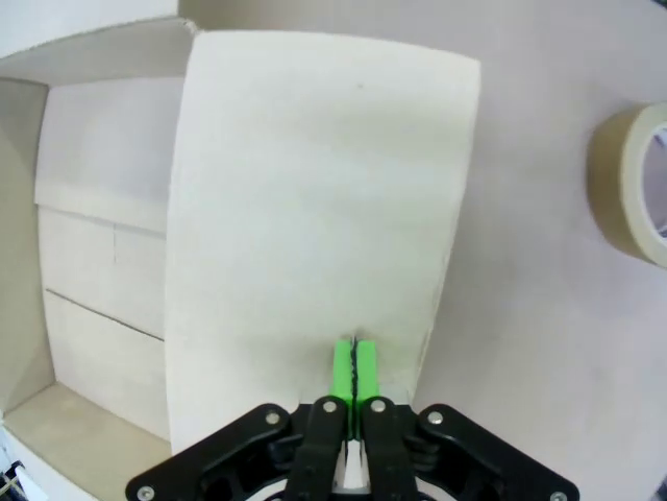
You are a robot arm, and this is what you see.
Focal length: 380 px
As far as I can tell, point (x=58, y=73) is 9 inches from the camera.
As far as I can tell, point (x=577, y=335) is 9 inches from the camera.
As far as I can tell, point (x=57, y=243) is 12 inches from the camera.
As far as I can tell, point (x=75, y=93) is 10 inches from the camera.
As far as I can tell, point (x=569, y=305) is 9 inches from the camera.
